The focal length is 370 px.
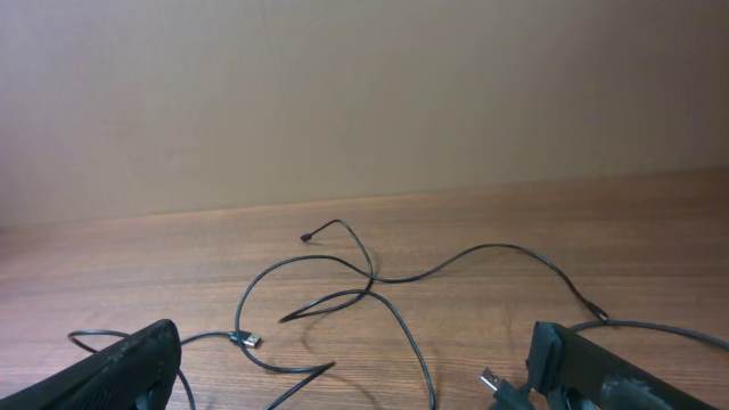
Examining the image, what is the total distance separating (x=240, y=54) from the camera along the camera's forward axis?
1.874 ft

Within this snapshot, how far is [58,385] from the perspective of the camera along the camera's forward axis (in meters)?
0.060

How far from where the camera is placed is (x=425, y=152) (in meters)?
0.603

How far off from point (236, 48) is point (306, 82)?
119mm

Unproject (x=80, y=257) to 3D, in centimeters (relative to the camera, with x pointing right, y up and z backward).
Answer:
(-46.5, -9.0, -60.6)

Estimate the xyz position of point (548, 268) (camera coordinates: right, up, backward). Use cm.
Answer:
(20.4, -7.0, -40.1)

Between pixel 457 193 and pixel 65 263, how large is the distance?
2.135 feet

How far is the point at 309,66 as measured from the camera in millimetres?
565

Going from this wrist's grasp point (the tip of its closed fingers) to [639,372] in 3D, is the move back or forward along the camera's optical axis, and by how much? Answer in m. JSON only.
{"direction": "back", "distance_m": 0.028}

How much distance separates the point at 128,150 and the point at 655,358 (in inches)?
31.40

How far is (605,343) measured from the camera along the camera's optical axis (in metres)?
0.303

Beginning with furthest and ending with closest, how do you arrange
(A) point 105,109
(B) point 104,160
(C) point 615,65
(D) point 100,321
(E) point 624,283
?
1. (B) point 104,160
2. (A) point 105,109
3. (C) point 615,65
4. (D) point 100,321
5. (E) point 624,283

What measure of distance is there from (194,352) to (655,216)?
55.6 centimetres

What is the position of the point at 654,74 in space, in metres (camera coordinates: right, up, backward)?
(0.408, 0.180, -0.509)

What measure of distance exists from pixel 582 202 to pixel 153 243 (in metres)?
0.672

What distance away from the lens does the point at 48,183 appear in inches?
29.02

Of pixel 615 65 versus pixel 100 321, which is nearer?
pixel 100 321

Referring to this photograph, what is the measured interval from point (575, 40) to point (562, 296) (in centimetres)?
36.0

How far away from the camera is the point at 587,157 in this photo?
0.572 m

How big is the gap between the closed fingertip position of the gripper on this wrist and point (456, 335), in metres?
0.270

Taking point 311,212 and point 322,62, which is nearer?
point 322,62

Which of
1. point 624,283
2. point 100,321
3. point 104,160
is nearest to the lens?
point 624,283

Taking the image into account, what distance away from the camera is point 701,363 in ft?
0.900

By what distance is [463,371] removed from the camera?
0.300 meters

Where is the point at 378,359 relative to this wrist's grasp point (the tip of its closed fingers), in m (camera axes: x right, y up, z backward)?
(0.016, -0.102, -0.230)

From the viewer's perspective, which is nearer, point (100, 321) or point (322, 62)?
point (100, 321)

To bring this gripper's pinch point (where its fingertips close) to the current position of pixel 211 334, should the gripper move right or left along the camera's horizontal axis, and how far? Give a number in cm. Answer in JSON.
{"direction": "left", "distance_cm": 15.7}
